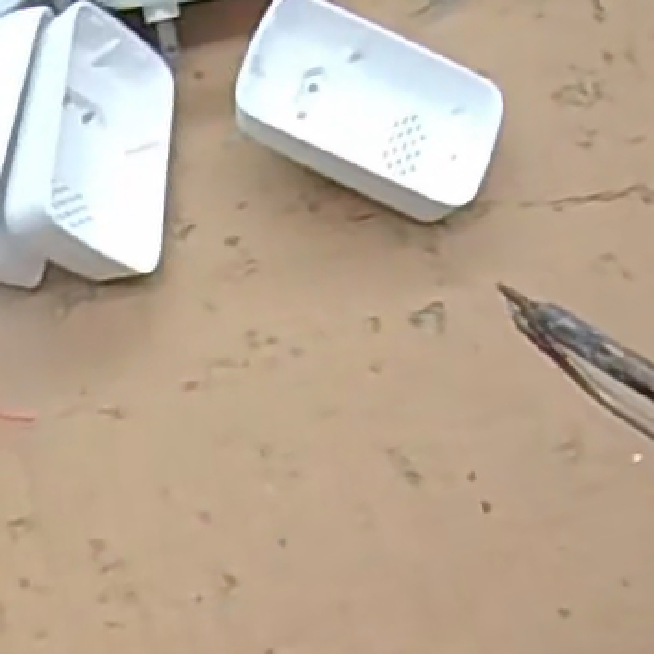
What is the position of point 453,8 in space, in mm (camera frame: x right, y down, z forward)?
(54, -135, 484)

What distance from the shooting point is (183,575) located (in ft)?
1.294

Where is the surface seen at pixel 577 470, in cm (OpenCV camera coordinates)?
(8.6, 4.9, 40.4)

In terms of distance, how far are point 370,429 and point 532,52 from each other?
0.572ft

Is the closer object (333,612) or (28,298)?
(333,612)

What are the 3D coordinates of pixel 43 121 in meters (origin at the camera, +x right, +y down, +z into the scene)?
(-0.099, -0.072, 0.401)

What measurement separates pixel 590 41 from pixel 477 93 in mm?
66

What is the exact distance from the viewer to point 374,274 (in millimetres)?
436

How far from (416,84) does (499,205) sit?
5.7cm

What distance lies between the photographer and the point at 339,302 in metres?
0.431

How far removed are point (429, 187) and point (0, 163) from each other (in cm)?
15.3

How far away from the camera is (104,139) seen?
449 mm

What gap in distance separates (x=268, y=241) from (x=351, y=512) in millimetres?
107

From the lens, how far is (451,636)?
389mm

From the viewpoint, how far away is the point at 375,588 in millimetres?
394

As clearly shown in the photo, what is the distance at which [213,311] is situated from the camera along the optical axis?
0.430 meters

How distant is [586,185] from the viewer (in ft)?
1.464

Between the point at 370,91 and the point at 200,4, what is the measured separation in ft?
0.275

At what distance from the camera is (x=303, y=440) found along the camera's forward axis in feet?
1.352
